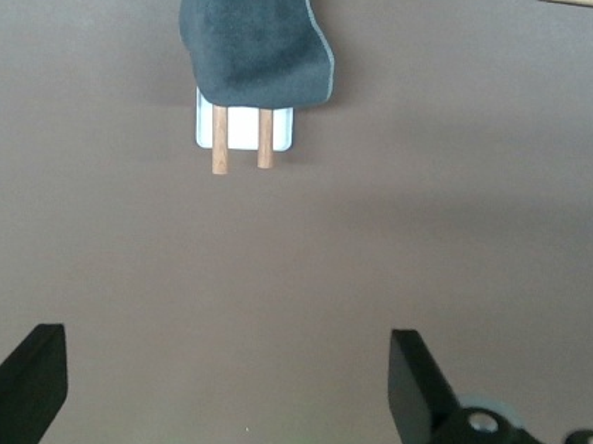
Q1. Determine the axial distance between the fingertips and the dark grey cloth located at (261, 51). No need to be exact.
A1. 13 in

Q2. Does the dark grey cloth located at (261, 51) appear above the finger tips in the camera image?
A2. yes

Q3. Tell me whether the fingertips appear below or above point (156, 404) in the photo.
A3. above

